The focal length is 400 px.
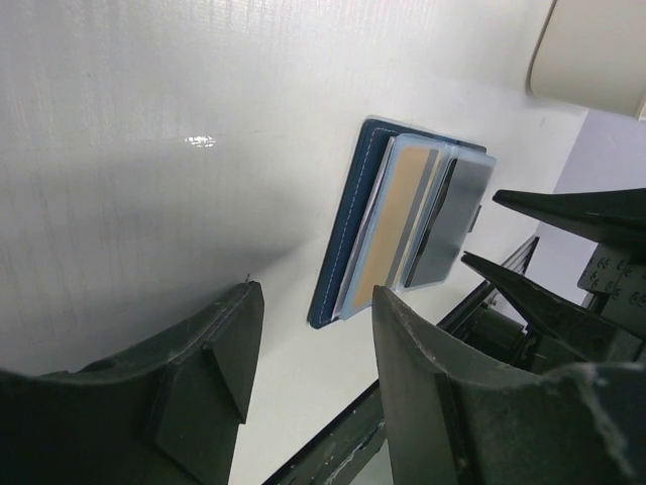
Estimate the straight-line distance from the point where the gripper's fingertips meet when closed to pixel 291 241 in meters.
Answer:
0.022

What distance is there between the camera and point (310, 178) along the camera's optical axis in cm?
15.1

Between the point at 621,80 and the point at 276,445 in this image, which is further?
the point at 621,80

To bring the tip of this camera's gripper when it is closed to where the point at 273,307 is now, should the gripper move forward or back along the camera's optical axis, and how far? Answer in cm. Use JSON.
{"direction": "forward", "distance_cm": 2.0}

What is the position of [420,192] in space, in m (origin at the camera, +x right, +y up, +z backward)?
(0.052, 0.028, -0.214)

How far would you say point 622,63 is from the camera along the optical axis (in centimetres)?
25.4

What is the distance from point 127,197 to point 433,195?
0.174m

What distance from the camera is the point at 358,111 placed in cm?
15.7

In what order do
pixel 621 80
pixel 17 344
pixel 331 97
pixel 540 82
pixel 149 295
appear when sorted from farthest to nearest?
pixel 540 82 → pixel 621 80 → pixel 331 97 → pixel 149 295 → pixel 17 344

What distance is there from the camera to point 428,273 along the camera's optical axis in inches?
11.08

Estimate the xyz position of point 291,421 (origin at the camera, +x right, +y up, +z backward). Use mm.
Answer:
(-21, -109, -239)

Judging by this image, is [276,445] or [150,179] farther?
[276,445]

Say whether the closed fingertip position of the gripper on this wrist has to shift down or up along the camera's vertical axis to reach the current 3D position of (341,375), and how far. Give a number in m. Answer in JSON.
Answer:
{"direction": "down", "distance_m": 0.074}

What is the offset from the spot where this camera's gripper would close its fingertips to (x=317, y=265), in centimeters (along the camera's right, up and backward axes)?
(0.1, 0.6, -3.3)

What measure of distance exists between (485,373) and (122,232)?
0.298 ft

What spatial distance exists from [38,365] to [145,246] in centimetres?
4.0

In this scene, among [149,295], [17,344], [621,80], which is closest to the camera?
[17,344]

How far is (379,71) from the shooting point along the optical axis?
15.5 centimetres

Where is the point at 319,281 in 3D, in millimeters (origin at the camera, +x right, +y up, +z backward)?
(-3, -18, -190)

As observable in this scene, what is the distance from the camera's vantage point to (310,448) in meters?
0.284

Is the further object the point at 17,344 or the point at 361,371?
the point at 361,371

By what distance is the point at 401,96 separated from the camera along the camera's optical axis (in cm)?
17.6

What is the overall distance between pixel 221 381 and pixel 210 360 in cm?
1.1

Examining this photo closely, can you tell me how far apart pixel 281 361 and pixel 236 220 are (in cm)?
9.4

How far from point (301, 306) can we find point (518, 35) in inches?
8.76

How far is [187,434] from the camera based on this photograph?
0.073 metres

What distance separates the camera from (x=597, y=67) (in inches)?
10.42
